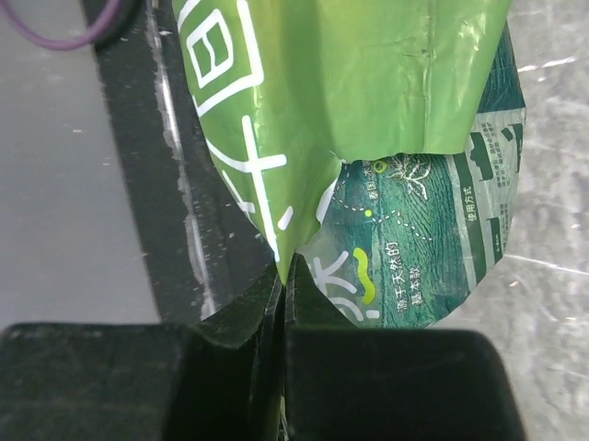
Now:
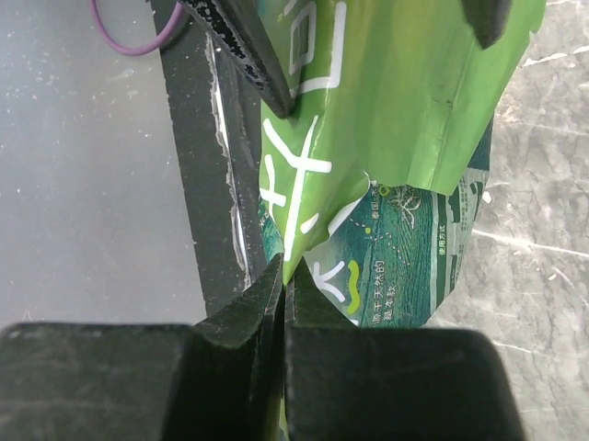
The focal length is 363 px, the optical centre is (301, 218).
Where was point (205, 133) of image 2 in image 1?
[151, 132]
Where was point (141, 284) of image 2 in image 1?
[80, 300]
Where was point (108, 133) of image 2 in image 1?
[23, 126]
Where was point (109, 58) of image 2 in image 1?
[17, 31]
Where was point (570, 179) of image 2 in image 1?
[533, 192]
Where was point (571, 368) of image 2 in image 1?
[524, 365]
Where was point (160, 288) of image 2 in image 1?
[104, 305]
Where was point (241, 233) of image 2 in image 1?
[198, 244]
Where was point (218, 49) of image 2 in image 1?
[163, 32]
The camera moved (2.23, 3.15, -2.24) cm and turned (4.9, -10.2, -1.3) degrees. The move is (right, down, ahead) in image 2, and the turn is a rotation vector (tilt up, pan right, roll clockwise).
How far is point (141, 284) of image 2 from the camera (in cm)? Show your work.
Same point in image 1: (80, 300)
Lens distortion: small
Without the rotation = (80, 300) rotated by (-4.9, 10.2, 1.3) degrees = (155, 321)
Shift in y = 321 - 284 = 37 px
Pixels from centre = 321 - 218 = 103 px
Depth = (focal length * move down - pixels from centre * move ahead) / shift = (363 * 3.15 - 103 * (-2.24)) / 37 = (1143.45 - (-230.72)) / 37 = 1374.17 / 37 = 37.1 cm
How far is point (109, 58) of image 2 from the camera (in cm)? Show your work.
Same point in image 1: (17, 31)
Lens distortion: small
Without the rotation = (17, 31) rotated by (-4.9, 10.2, 1.3) degrees = (120, 81)
Shift in y = 81 - 58 = 23 px
Pixels from centre = 81 - 218 = -137 px
Depth = (focal length * move down - pixels from centre * move ahead) / shift = (363 * 3.15 - (-137) * (-2.24)) / 23 = (1143.45 - 306.88) / 23 = 836.57 / 23 = 36.4 cm
